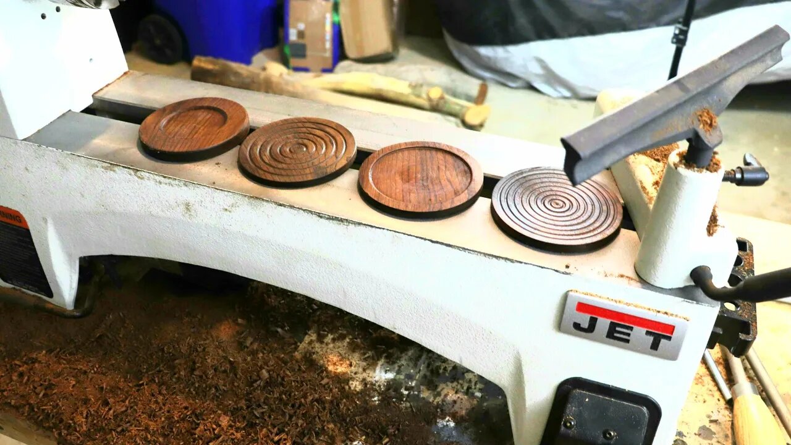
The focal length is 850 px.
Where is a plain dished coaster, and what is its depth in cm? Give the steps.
Location: (420, 180)
Opposite edges: (360, 178), (482, 182)
Span in the image = √((482 − 360)² + (182 − 178)²) = 122 px
Real span ≈ 10.0 cm
Distance = focal length × real span / span in the image = 850 × 10.0 / 122 = 69.7 cm
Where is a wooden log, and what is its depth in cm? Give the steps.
Location: (334, 84)
Opposite edges: (194, 68), (488, 113)
Span in the image = √((488 − 194)² + (113 − 68)²) = 297 px
Real span ≈ 47.9 cm
Distance = focal length × real span / span in the image = 850 × 47.9 / 297 = 137.1 cm
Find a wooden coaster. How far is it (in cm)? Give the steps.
Location: (556, 211)
Opposite edges: (493, 197), (619, 224)
Span in the image = √((619 − 493)² + (224 − 197)²) = 129 px
Real span ≈ 10.2 cm
Distance = focal length × real span / span in the image = 850 × 10.2 / 129 = 67.2 cm
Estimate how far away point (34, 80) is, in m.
0.767
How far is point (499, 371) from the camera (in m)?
0.691
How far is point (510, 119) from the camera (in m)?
1.577
